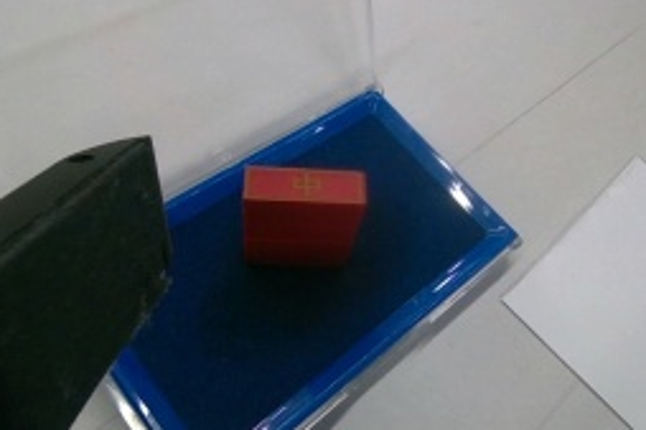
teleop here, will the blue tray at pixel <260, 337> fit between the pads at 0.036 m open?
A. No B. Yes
A.
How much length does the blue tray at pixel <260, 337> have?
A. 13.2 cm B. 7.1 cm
A.
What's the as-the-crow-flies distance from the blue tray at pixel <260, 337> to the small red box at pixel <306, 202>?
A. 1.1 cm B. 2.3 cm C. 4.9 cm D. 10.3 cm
C.
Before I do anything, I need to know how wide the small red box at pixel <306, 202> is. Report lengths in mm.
31 mm
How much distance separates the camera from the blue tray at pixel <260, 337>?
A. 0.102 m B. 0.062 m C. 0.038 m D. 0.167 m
D.
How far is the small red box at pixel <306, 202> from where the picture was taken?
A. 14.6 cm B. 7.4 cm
A.
